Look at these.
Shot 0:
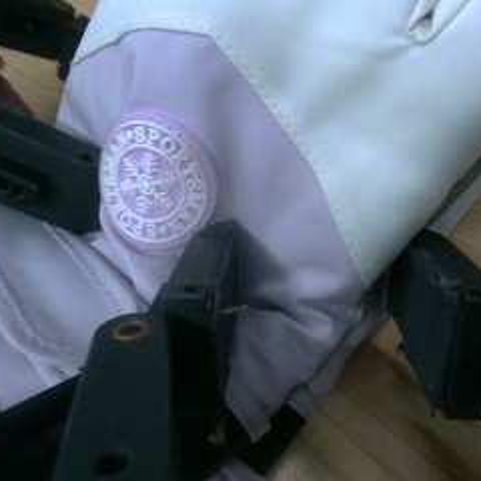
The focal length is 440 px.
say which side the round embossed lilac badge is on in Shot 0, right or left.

Left

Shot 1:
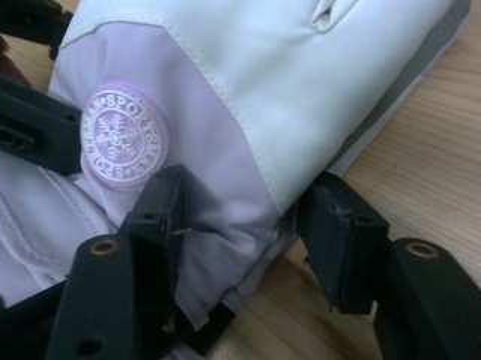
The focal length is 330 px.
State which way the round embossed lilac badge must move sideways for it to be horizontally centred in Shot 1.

Right

